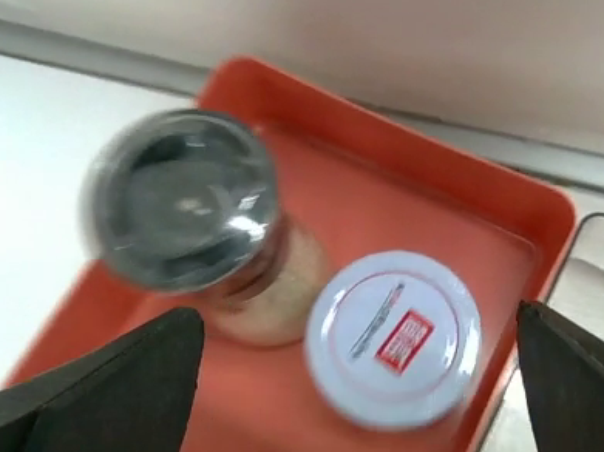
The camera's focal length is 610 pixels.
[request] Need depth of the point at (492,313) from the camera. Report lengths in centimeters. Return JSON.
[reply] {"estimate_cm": 28.9}
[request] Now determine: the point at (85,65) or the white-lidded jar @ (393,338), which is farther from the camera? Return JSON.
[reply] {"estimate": "point at (85,65)"}
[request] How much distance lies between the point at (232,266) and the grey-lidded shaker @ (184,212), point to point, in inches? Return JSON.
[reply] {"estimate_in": 0.9}
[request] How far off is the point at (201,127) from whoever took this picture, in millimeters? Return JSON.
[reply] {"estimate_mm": 204}
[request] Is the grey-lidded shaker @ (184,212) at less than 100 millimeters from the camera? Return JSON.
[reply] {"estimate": false}
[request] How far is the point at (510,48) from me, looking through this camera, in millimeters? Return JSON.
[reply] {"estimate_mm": 264}
